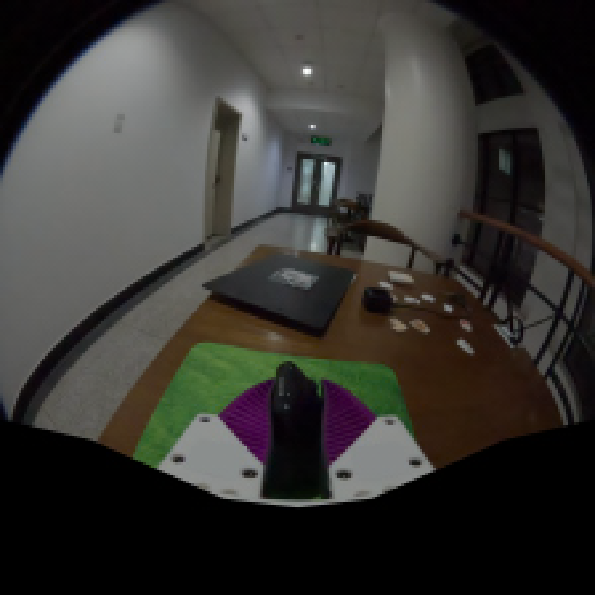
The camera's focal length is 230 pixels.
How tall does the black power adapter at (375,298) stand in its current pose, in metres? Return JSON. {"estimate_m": 0.034}
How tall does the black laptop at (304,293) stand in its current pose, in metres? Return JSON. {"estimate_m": 0.016}
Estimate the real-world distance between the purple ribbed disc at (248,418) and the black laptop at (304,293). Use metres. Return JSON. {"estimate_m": 0.336}
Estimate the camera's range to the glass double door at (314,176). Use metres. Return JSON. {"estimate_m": 6.195}
